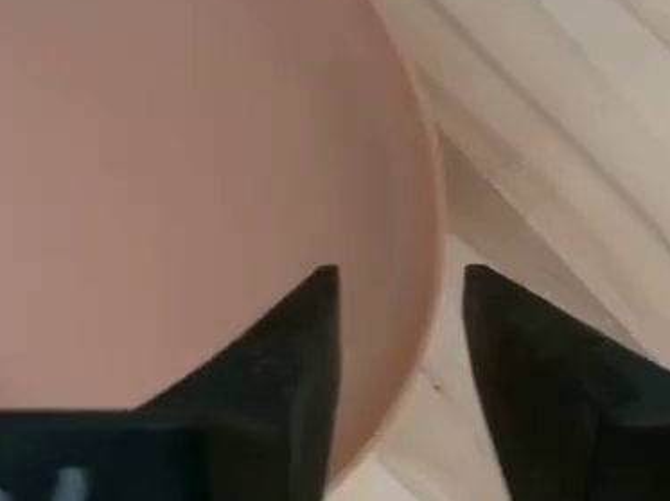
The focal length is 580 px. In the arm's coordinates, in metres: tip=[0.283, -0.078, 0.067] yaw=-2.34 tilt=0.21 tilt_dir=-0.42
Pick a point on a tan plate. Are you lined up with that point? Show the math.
Tan plate: at (108, 128)
Where the gripper would land: (407, 216)
Error right in the picture ≈ -0.090 m
Error up in the picture ≈ 0.024 m
Picture right, in the arm's axes = (cos(yaw), sin(yaw)) = (cos(-2.34), sin(-2.34)) = (-0.696, -0.718)
Picture up, in the arm's axes = (-sin(yaw), cos(yaw)) = (0.718, -0.696)
Move = error right × picture right + error up × picture up = -0.090 × (-0.696, -0.718) + 0.024 × (0.718, -0.696) = (0.080, 0.048) m
Goal = tip + move = (0.283, -0.078) + (0.080, 0.048) = (0.363, -0.030) m
Distance to move = √(0.080² + 0.048²) = 0.093 m
Lined up (within 0.02 m)? 0.093 ≥ 0.02, so no
